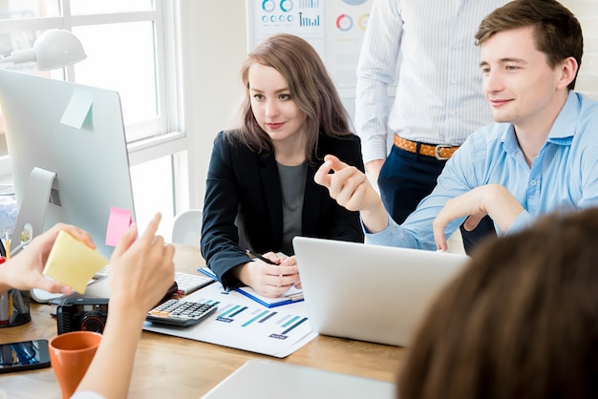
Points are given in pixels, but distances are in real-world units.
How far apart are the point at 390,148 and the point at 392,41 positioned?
665 mm

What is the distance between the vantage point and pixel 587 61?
3.04 m

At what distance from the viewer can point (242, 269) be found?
5.70 feet

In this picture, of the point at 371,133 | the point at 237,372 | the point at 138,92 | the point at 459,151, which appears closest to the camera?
the point at 237,372

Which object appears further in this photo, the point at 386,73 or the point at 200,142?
the point at 200,142

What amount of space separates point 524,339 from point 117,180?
1217mm

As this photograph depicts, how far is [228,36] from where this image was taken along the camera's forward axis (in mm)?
3676

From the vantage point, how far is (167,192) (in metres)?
3.78

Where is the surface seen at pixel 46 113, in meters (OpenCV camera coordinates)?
(-0.53, -0.18, 1.59)

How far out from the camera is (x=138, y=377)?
130 cm

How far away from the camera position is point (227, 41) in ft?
12.1

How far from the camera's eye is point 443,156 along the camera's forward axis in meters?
2.64

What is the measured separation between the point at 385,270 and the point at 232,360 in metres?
0.32

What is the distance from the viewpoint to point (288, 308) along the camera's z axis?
5.26 feet

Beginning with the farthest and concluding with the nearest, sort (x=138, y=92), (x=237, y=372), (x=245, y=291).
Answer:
(x=138, y=92) > (x=245, y=291) > (x=237, y=372)

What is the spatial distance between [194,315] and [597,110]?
1.08 metres

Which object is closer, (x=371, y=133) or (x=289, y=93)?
(x=289, y=93)

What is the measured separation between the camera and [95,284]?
1.74 m

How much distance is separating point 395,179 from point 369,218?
95cm

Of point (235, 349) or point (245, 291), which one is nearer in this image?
point (235, 349)

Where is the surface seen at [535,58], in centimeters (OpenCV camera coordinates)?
(59, -35, 189)

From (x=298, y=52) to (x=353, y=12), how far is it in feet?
3.96

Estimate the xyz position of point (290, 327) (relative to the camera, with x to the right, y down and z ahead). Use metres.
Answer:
(-0.02, 0.25, 1.49)
